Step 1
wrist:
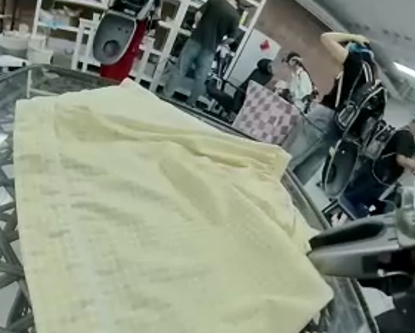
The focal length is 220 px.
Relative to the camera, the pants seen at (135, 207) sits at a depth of 176 mm.
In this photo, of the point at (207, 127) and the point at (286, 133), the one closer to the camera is the point at (207, 127).
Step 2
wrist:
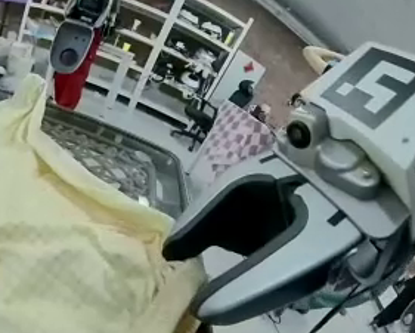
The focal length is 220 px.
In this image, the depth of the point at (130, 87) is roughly 3420 mm.
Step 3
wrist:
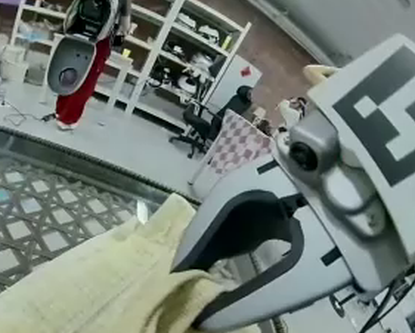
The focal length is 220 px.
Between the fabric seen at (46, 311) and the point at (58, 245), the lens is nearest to the fabric seen at (46, 311).
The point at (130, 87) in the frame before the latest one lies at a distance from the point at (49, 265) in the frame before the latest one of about 3721 mm.
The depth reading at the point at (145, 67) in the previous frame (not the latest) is 3299 mm.
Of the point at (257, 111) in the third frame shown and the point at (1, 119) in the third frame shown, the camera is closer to the point at (1, 119) in the third frame shown.
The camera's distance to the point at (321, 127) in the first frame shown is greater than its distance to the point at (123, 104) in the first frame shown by 1371 mm.
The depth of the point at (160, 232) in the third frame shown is 228 mm.
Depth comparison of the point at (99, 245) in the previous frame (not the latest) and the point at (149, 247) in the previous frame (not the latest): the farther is the point at (149, 247) in the previous frame (not the latest).
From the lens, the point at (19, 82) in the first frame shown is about 314 mm away.
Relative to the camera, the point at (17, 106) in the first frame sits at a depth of 178 mm.
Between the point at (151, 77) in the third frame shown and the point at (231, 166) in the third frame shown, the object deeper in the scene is the point at (151, 77) in the third frame shown.
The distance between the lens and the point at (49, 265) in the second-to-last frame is 85 mm.
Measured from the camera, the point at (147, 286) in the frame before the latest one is 117 mm away.
